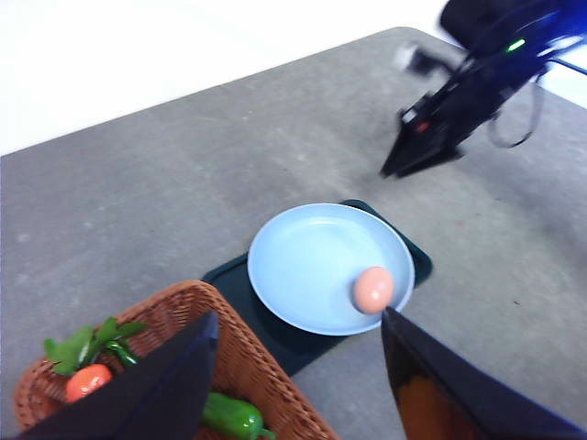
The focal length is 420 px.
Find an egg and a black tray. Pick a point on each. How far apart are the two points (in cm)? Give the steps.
Egg: pixel (373, 286), depth ≈ 49.1 cm
Black tray: pixel (294, 347), depth ≈ 46.5 cm
Gap across the image ≈ 11.2 cm
Depth gap = 49.1 − 46.5 = 2.6 cm
Total distance = √(gap across the image² + depth gap²) = √(11.2² + 2.6²) = 11.5 cm
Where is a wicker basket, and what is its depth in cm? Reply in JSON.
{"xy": [248, 373], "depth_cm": 40.5}
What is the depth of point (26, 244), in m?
0.556
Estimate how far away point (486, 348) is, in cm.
48.1
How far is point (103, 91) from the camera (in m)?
0.730
